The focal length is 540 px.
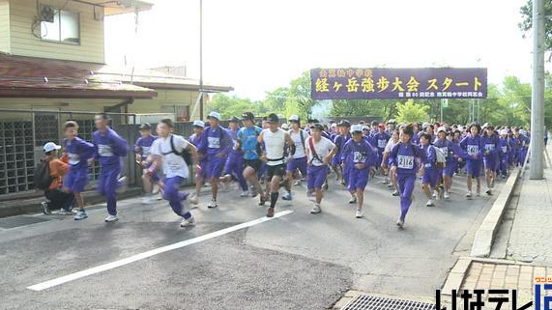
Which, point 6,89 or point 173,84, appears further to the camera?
point 173,84

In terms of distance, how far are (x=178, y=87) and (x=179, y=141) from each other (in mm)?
10769

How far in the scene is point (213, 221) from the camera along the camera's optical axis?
928 centimetres

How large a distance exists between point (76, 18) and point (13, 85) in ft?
21.3

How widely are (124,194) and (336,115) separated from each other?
37.0 meters

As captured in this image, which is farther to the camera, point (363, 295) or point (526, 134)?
point (526, 134)

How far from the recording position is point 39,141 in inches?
511

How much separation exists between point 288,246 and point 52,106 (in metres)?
10.2

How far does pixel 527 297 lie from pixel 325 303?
1850mm

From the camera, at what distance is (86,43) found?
1804 cm

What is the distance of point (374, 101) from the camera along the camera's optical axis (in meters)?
57.8

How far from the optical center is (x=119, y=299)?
5.37m

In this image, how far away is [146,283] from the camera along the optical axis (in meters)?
5.88

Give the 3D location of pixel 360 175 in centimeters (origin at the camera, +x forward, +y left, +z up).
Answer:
(979, -152, -37)

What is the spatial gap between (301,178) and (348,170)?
551 centimetres

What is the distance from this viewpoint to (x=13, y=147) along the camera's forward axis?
12363 millimetres

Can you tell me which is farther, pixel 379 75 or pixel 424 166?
pixel 379 75

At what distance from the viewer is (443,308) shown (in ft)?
16.1

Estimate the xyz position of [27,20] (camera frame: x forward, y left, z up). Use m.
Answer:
(16.08, 7.33, 3.96)

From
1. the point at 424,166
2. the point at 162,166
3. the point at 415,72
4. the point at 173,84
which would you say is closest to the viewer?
the point at 162,166

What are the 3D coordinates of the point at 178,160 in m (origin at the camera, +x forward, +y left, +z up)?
(8.78, 1.57, -0.09)

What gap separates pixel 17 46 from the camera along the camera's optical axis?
15.9 m

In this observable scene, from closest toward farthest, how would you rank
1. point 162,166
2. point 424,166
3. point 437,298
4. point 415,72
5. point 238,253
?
point 437,298
point 238,253
point 162,166
point 424,166
point 415,72
